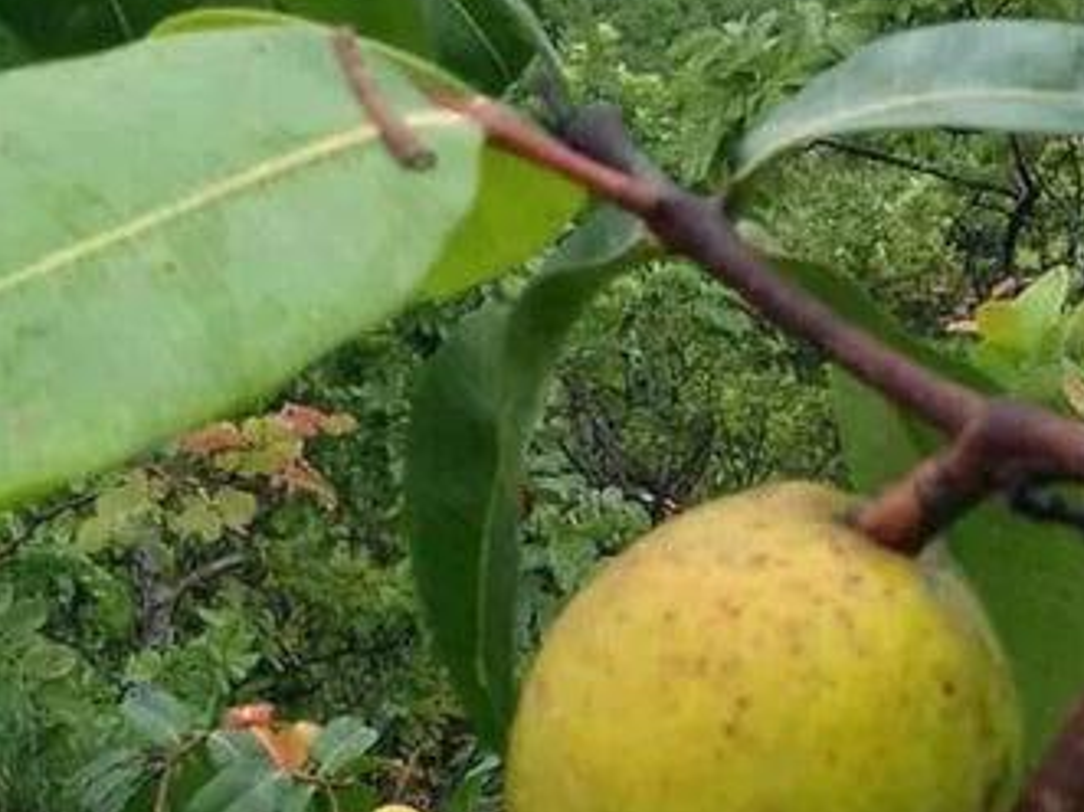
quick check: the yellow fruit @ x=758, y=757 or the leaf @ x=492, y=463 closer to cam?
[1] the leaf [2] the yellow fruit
2
